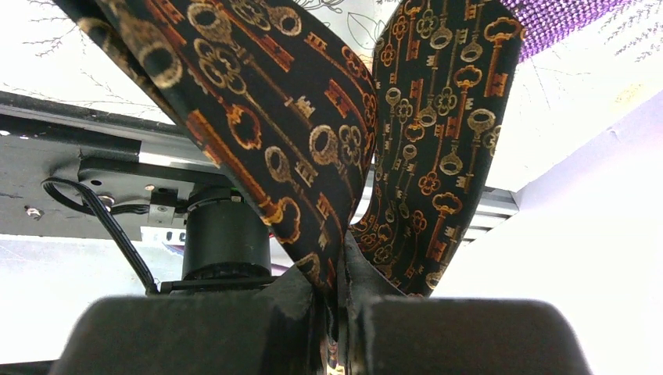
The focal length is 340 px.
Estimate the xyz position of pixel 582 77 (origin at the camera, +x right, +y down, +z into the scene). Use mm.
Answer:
(171, -79, 232)

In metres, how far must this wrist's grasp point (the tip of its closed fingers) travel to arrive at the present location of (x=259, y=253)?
0.11

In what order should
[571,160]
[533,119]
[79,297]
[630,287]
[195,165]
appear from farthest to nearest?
[79,297], [571,160], [630,287], [533,119], [195,165]

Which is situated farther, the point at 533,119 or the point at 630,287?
the point at 630,287

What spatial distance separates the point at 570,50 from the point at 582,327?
0.842 feet

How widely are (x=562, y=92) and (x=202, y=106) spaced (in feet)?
0.86

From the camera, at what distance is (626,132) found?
0.29 meters

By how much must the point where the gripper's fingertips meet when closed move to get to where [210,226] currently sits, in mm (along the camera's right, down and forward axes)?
(-84, 6, 82)

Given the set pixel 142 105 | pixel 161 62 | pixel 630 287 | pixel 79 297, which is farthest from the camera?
pixel 79 297

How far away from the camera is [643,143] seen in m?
0.29

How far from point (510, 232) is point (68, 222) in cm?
43.4

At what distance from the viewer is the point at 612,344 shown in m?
0.29

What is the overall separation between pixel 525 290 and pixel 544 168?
0.14 m

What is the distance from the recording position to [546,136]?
0.28 meters

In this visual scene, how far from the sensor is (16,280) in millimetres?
318

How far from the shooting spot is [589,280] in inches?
12.38

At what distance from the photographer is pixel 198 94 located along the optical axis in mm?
71

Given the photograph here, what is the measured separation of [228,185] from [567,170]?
1.070 ft

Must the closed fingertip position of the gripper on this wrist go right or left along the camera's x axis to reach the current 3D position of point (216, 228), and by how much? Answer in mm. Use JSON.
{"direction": "left", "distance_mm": 80}

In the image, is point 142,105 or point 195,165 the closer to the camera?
point 142,105

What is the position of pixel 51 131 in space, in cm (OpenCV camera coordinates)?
(-16.8, -3.5, 19.8)

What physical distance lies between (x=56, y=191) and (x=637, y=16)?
0.38 meters

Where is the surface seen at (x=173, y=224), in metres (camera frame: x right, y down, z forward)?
(-0.136, 0.028, 0.283)

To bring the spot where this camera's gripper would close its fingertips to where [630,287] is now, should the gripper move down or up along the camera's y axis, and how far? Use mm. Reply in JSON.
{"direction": "down", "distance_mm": 65}

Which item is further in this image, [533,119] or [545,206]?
[545,206]

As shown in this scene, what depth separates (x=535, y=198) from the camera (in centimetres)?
36.9

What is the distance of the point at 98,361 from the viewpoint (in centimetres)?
3.0
